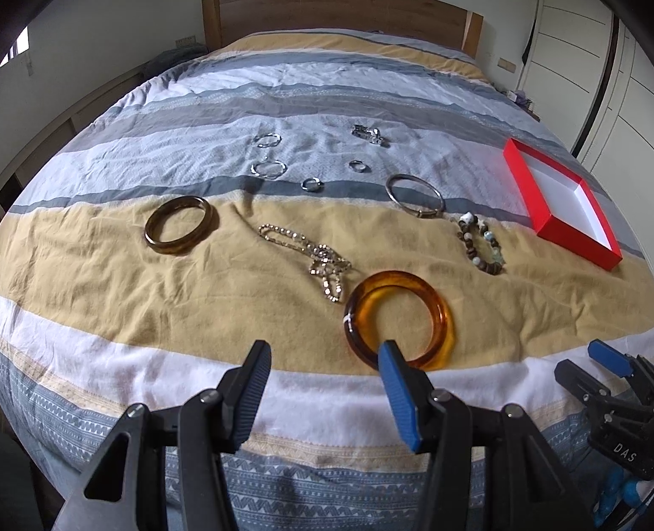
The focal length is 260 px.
I'd like the distance from the camera to the point at column 372, row 475. Reply in plain English. The camera is 11.6 cm from the point at column 372, row 475.
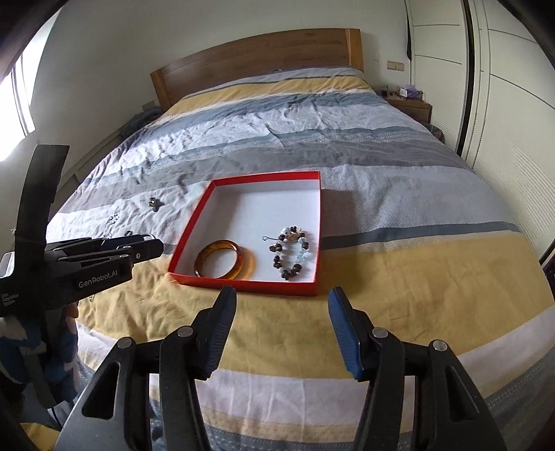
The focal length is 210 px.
I'd like the distance from the camera to the point at column 440, row 264. Reply in plain English. The camera is 23.2 cm from the point at column 440, row 264.
